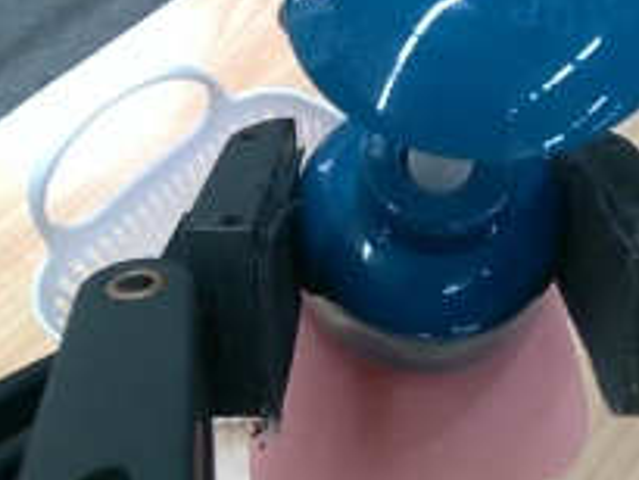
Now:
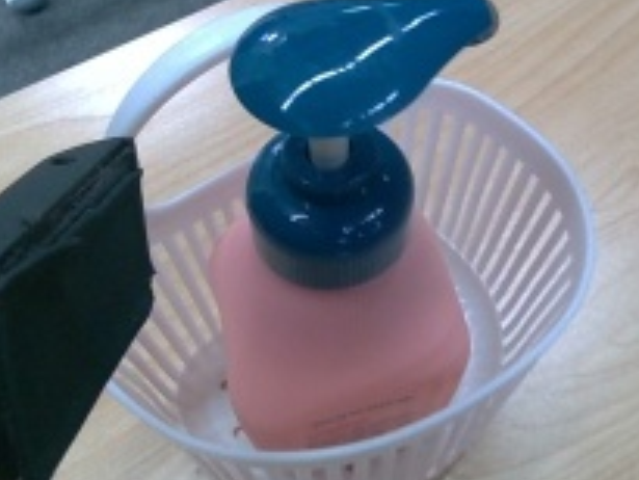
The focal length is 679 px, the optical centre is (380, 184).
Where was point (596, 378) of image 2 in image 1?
hidden
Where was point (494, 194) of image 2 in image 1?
hidden
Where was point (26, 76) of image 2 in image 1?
out of view
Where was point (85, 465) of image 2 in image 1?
hidden
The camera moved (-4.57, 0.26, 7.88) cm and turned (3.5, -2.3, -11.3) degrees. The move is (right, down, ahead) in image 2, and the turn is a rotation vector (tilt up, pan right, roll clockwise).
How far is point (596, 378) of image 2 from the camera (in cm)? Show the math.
Match in image 1: hidden, so can't triangulate
Estimated depth ≈ 26.0 cm
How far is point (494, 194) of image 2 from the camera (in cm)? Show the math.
Match in image 1: hidden, so can't triangulate
Estimated depth ≈ 23.3 cm
